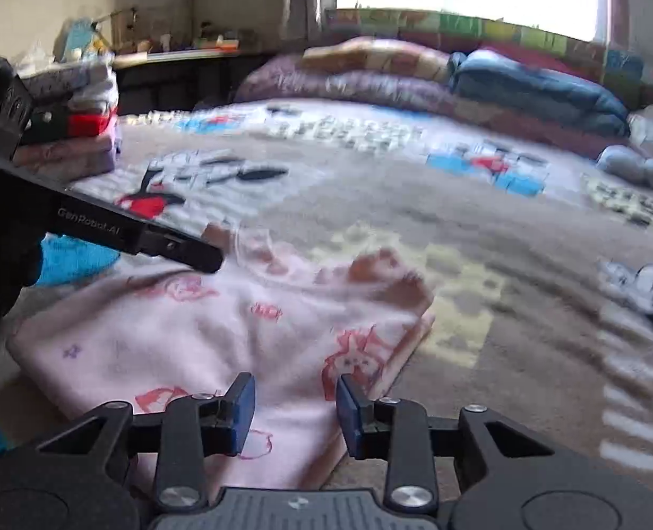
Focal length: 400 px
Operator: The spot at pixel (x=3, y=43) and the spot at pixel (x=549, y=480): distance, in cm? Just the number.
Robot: 202.6
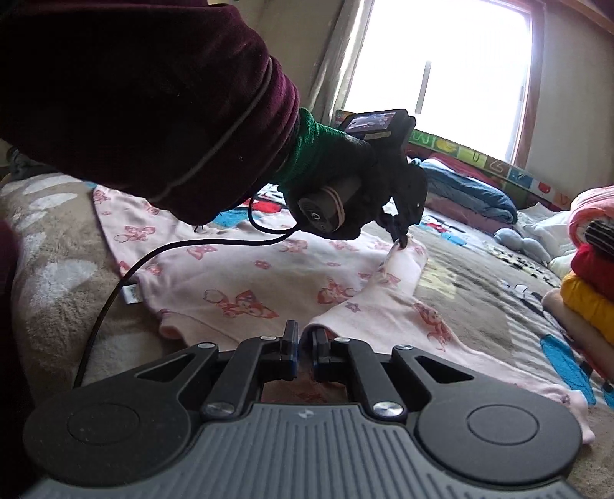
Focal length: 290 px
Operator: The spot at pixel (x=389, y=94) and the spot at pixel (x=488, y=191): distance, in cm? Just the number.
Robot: 100.9
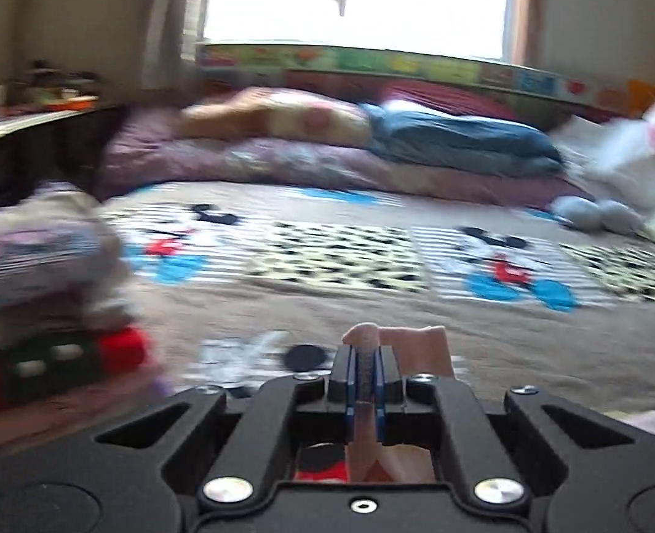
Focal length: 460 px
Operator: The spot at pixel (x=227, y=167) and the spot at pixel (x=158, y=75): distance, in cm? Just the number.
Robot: 61.9
